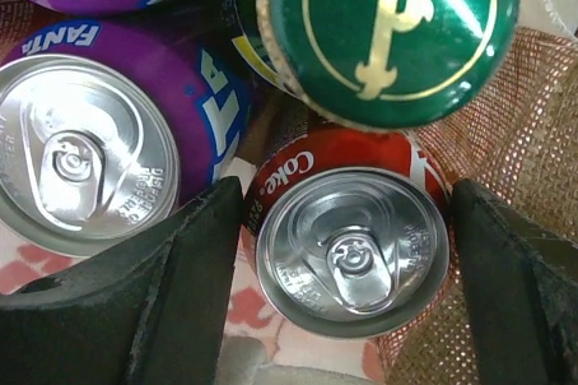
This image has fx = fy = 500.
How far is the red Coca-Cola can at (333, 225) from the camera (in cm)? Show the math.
Physical span ≈ 5.8 cm
Edge pixels: (246, 201), (448, 258)
Span in the image = √((448 − 246)² + (258 − 201)²) = 210 px
Distance from the camera = focal length × physical span ÷ span in the image = 500 × 5.8 ÷ 210 = 13.8 cm
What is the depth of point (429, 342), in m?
0.141
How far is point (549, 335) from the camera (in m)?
0.076
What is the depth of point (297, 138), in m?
0.140
